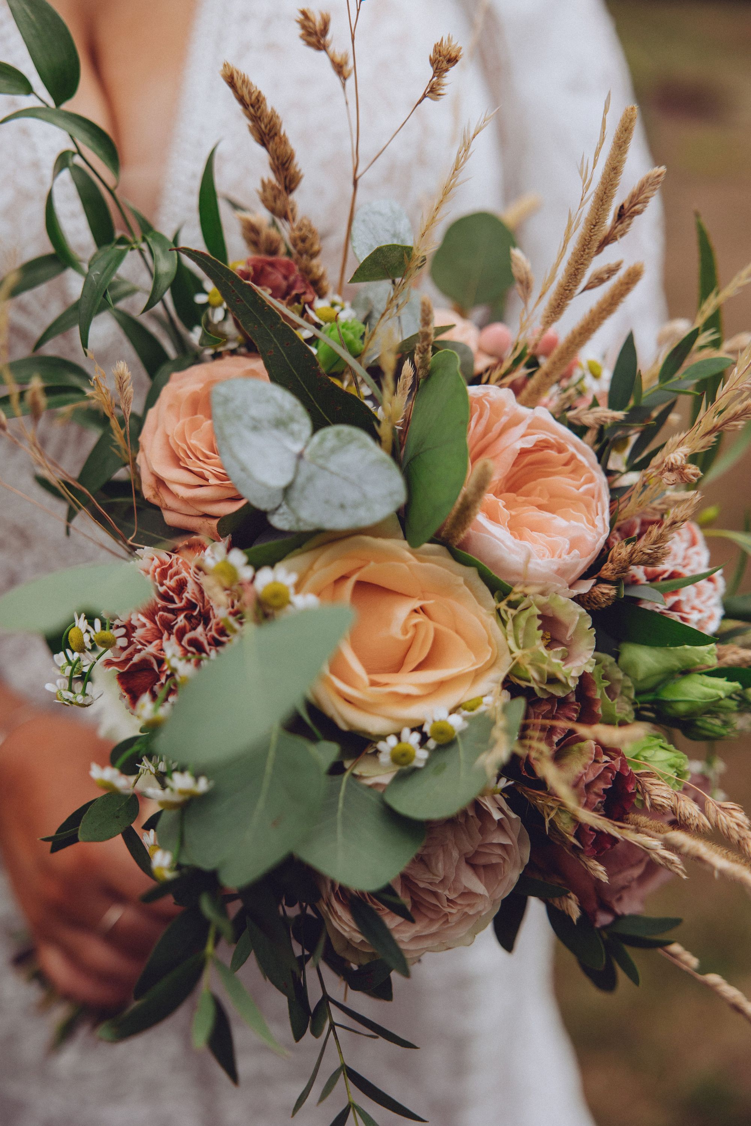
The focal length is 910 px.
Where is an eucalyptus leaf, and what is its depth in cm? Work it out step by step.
Position in the image: (250, 687)
Endpoints: (162, 754), (348, 609)
Span in the image = √((348 - 162)² + (754 - 609)²) = 236 px
Actual span ≈ 6.5 cm
Depth = focal length · actual span / span in the image = 910 · 6.5 / 236 = 25.1 cm
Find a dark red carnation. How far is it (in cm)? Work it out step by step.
Position in the image: (278, 279)
Endpoints: (246, 262), (314, 297)
Span in the image = √((314 - 246)² + (297 - 262)²) = 76 px
Actual span ≈ 3.4 cm
Depth = focal length · actual span / span in the image = 910 · 3.4 / 76 = 40.7 cm
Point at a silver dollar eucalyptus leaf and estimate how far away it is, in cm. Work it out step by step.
Position in the image: (341, 483)
Endpoints: (269, 516), (392, 462)
Span in the image = √((392 - 269)² + (516 - 462)²) = 134 px
Actual span ≈ 4.3 cm
Depth = focal length · actual span / span in the image = 910 · 4.3 / 134 = 29.2 cm
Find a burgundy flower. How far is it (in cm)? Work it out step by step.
Position in the image: (168, 628)
Endpoints: (133, 707), (192, 542)
Span in the image = √((192 - 133)² + (707 - 542)²) = 175 px
Actual span ≈ 6.4 cm
Depth = focal length · actual span / span in the image = 910 · 6.4 / 175 = 33.3 cm
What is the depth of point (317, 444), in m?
0.30
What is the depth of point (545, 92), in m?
0.60
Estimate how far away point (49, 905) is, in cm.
54.6
